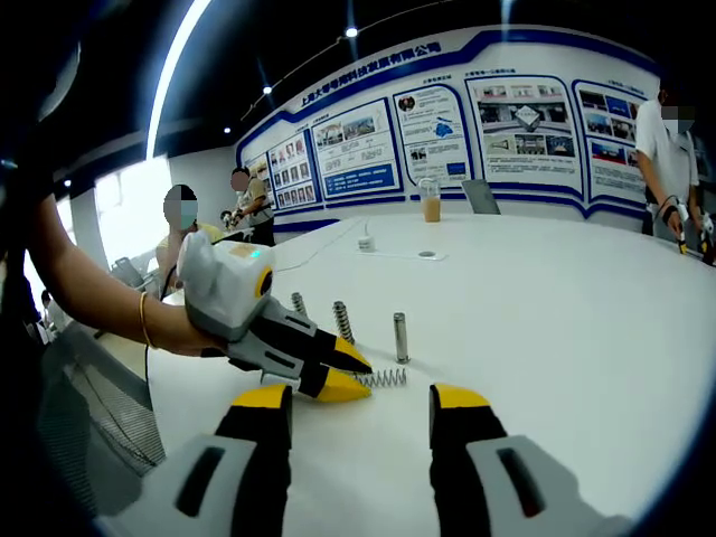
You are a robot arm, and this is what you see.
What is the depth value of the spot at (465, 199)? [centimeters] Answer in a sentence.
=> The spot at (465, 199) lies at roughly 198.1 cm from the camera.
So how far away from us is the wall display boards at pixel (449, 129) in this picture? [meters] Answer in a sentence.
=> From where the picture was taken, the wall display boards at pixel (449, 129) is about 1.743 m away.
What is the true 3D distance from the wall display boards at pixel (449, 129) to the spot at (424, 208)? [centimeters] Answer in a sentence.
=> The wall display boards at pixel (449, 129) and the spot at (424, 208) are 149.3 cm apart.
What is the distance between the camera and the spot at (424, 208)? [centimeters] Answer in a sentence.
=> From the lens, the spot at (424, 208) is about 87.8 cm away.
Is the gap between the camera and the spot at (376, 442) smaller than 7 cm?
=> no
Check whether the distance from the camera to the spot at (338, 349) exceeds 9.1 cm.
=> yes
